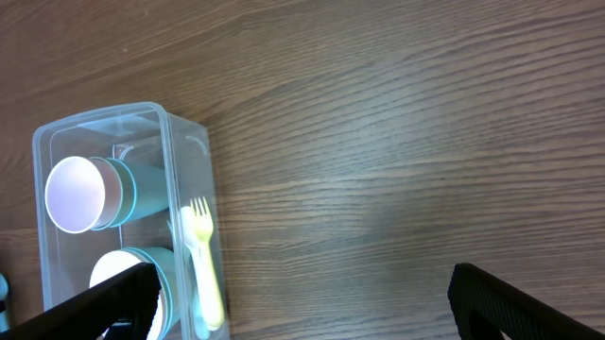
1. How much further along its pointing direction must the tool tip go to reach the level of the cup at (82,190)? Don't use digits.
Nineteen centimetres
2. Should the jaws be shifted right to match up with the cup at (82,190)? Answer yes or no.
No
